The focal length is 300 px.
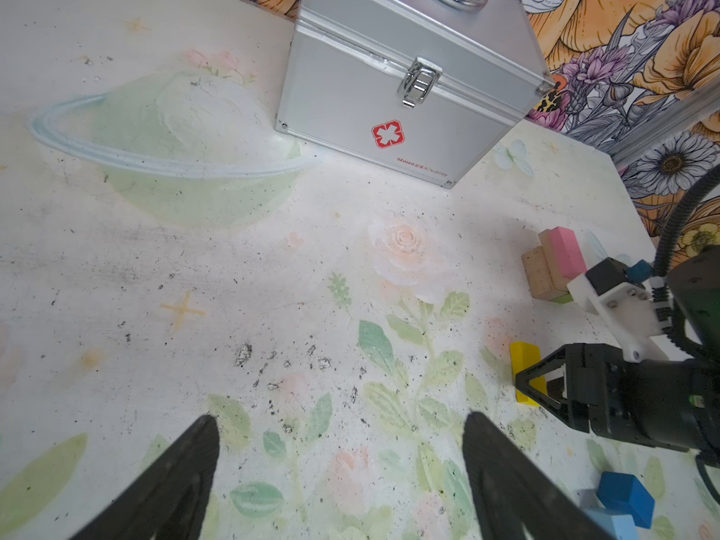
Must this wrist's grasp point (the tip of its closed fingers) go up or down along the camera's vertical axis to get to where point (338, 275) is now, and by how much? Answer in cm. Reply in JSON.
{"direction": "up", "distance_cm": 4.3}

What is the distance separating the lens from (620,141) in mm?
731

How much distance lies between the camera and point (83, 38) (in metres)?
0.293

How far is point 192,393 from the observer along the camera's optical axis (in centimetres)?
22.3

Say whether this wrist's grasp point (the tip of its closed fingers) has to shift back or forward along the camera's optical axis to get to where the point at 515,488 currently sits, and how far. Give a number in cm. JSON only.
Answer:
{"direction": "back", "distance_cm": 2.2}

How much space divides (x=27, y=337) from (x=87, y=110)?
201 millimetres

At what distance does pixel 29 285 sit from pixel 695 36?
3.119 feet

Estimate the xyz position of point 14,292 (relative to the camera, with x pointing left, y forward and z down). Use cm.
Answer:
(24.3, 20.0, 1.5)

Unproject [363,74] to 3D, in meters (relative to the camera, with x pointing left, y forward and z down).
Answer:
(-0.003, 0.290, -0.179)

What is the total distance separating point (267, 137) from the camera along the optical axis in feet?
1.118

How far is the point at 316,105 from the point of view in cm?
32.0

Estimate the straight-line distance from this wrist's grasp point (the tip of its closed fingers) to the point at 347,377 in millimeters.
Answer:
185

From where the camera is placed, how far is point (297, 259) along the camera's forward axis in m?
0.298

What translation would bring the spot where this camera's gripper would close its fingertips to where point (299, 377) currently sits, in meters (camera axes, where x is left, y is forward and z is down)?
(0.046, 0.163, 0.037)

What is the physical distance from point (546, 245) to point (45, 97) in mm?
564

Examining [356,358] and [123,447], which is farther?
[356,358]

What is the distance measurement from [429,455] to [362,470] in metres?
0.066

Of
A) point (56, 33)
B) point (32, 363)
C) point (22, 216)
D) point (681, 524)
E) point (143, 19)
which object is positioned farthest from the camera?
point (681, 524)

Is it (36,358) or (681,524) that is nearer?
(36,358)

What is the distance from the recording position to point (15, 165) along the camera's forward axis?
22.8cm

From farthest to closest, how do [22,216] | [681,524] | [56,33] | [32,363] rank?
[681,524], [56,33], [22,216], [32,363]

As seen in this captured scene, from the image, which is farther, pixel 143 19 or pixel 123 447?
pixel 143 19

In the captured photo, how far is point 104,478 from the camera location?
187mm

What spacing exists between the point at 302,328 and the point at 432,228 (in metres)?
0.210

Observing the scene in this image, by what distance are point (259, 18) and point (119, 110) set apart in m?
0.250

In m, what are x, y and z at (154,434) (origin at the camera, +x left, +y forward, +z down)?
(0.142, 0.205, 0.106)

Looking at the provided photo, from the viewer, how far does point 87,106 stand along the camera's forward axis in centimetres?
26.9
